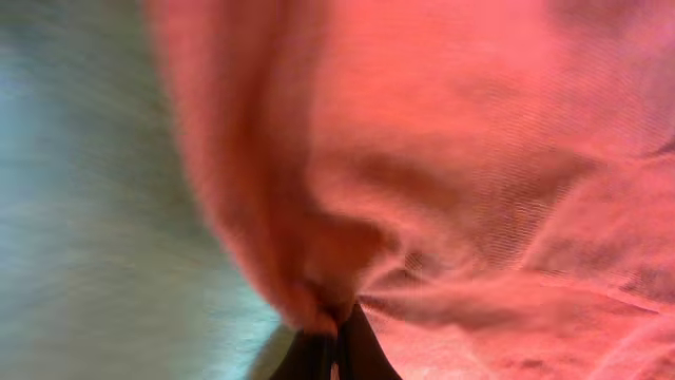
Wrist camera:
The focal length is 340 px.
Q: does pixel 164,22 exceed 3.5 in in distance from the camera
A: no
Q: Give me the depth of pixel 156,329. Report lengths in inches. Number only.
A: 3.5
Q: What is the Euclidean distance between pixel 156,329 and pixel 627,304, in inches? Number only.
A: 6.3
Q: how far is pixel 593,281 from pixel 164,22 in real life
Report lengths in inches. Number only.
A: 5.6
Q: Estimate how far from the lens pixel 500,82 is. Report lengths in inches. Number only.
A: 3.2
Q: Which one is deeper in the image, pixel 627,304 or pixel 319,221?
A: pixel 627,304
